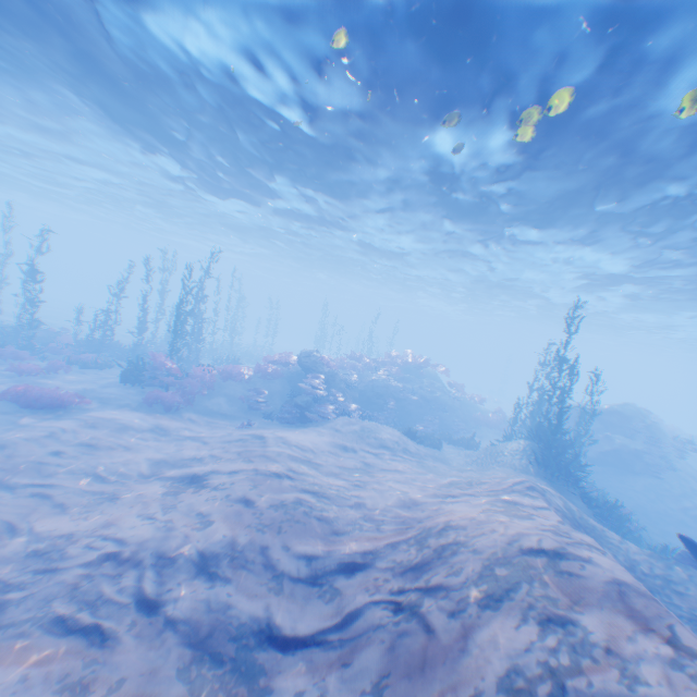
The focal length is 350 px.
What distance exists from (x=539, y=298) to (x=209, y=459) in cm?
3551

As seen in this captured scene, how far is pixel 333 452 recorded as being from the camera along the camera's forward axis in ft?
43.2

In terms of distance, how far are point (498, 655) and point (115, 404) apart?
53.2ft

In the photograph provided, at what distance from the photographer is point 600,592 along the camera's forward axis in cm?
422

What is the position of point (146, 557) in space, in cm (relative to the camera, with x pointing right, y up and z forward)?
(-360, -371, 620)

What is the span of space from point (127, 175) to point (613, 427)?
124ft

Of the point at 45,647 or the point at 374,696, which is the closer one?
the point at 374,696

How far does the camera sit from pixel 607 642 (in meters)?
3.69

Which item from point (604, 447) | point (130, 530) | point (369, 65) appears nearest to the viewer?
point (130, 530)

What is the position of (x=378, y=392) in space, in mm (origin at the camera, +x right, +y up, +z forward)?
(1915, -2820, 22281)

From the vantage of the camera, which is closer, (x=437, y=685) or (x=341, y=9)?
(x=437, y=685)

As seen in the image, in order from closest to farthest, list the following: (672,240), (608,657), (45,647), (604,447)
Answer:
1. (608,657)
2. (45,647)
3. (672,240)
4. (604,447)

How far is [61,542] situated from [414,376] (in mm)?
23633

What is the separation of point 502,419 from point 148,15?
2935cm

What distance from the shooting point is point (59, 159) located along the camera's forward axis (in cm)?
2527

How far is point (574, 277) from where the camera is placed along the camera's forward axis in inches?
992

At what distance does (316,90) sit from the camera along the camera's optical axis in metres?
11.2

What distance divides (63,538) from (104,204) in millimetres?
42842

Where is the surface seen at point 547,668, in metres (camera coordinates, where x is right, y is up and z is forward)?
(2.01, -3.24, 3.53)

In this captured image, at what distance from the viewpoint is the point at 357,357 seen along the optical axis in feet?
88.4

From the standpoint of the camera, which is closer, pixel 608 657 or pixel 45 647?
pixel 608 657

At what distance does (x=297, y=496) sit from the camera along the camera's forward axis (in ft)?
27.6

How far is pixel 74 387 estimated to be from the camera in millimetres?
16109
